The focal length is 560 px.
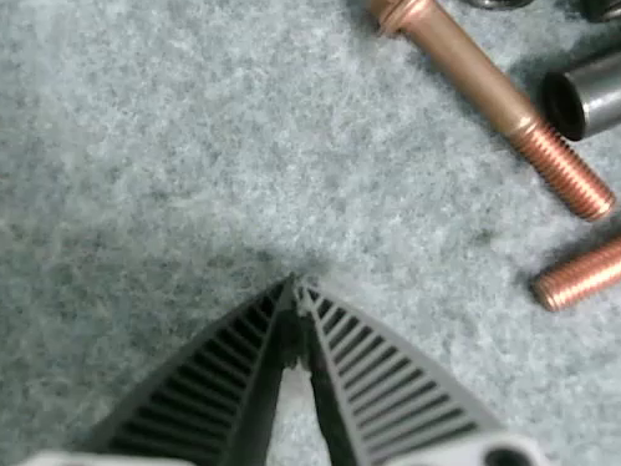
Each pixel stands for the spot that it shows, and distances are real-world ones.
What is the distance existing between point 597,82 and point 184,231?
9.7 centimetres

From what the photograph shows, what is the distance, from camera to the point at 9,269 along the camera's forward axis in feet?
0.441

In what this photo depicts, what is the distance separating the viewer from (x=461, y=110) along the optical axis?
0.424 feet

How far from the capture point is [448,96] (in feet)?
0.425

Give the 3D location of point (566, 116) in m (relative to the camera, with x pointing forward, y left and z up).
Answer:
(0.124, -0.058, 0.026)

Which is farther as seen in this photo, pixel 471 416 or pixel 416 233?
pixel 416 233

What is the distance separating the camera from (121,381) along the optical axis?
13.2cm

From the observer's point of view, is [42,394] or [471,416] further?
[42,394]

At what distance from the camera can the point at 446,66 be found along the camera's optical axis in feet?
0.408

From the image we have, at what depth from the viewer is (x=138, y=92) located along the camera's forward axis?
13.4cm

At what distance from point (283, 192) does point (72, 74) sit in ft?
0.189

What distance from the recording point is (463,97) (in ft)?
0.424

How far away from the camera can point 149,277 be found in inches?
5.22

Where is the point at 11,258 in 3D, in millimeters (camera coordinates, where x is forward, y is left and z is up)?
(134, 70, -6)

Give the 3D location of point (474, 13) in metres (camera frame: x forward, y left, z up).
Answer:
(0.130, -0.039, 0.052)

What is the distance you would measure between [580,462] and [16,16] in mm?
167

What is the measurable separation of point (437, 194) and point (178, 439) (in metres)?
0.076

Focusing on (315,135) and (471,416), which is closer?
(471,416)

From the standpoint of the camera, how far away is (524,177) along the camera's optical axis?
0.128 meters

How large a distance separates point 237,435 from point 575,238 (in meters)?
0.088

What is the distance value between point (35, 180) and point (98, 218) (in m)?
0.018
